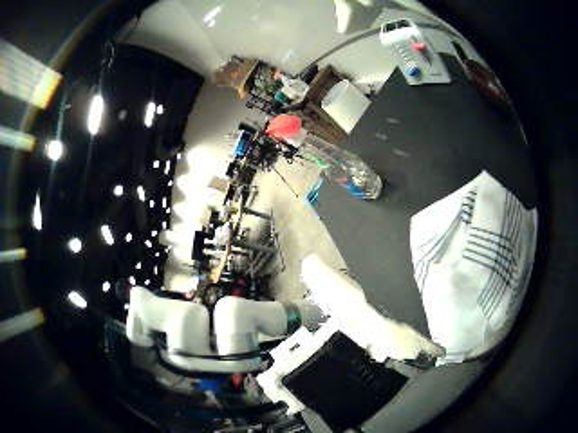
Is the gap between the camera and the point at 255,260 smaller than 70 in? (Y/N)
N
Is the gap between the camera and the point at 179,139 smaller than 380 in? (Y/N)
Y
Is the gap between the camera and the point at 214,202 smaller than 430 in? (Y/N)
Y
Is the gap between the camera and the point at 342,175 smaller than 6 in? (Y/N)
N
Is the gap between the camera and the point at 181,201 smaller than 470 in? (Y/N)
Y
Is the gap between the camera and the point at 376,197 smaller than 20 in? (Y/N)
Y
